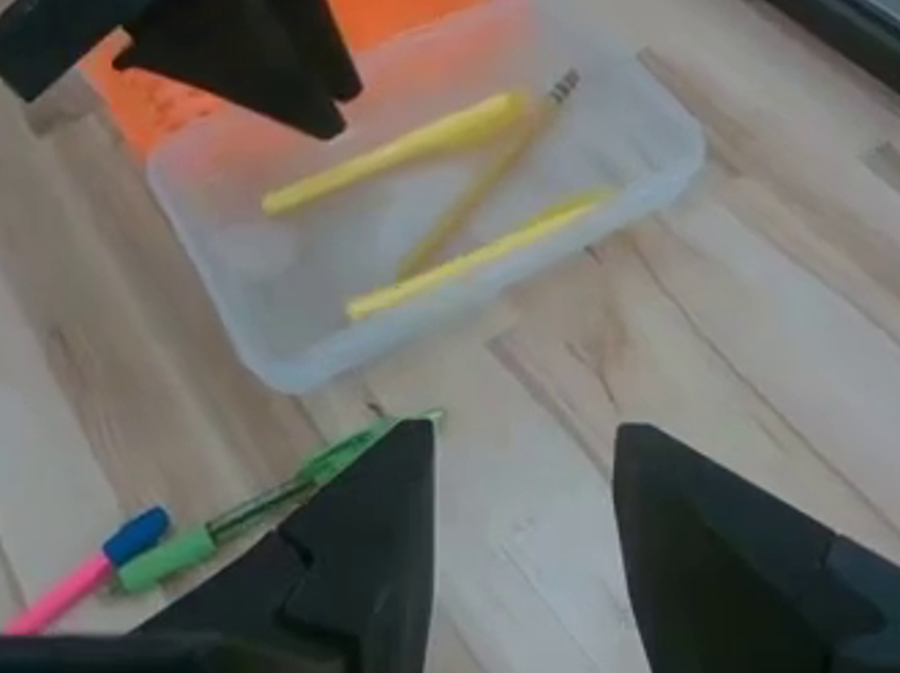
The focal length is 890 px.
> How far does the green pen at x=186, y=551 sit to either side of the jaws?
Left 10.4 centimetres.
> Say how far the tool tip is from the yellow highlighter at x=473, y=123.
Roughly 33.1 centimetres.
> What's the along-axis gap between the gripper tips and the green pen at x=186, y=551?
Roughly 17.4 centimetres.
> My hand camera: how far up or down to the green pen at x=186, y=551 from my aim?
Down 14.2 centimetres.
